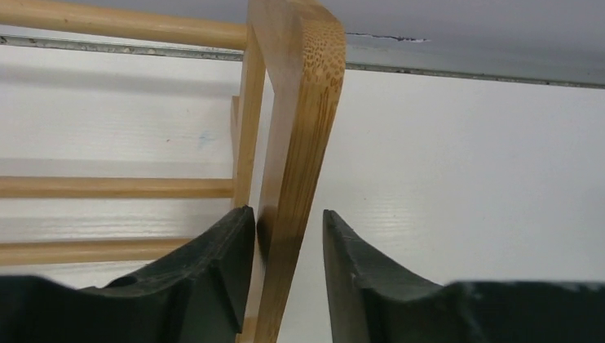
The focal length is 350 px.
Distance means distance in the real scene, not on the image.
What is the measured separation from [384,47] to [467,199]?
0.611 feet

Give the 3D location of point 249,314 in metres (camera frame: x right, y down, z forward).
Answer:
(-0.023, 0.063, 0.154)

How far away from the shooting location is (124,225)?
287 millimetres

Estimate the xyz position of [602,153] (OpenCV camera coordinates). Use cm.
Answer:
(37.9, -2.2, 44.7)

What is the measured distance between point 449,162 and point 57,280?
14.86 inches

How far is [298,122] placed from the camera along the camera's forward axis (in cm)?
10.0

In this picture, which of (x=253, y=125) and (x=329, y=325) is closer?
(x=253, y=125)

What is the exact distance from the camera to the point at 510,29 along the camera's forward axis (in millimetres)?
377

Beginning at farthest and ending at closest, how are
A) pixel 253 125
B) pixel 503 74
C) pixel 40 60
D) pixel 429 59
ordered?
1. pixel 503 74
2. pixel 429 59
3. pixel 40 60
4. pixel 253 125

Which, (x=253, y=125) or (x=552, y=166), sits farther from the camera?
(x=552, y=166)

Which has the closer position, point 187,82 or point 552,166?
point 187,82

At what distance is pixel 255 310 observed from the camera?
14.6 centimetres

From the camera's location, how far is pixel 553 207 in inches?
16.17

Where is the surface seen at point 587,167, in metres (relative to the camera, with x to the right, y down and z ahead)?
(0.352, -0.005, 0.436)

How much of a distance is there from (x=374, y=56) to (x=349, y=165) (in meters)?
0.125

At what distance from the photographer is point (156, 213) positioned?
0.295 meters

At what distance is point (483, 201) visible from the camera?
1.266 feet

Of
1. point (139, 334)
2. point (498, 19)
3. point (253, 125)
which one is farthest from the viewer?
point (498, 19)

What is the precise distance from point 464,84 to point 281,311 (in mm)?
361

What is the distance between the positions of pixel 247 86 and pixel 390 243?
0.217 meters

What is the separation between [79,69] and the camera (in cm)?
29.7

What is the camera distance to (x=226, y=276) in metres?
0.098

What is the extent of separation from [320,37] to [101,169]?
0.261 m
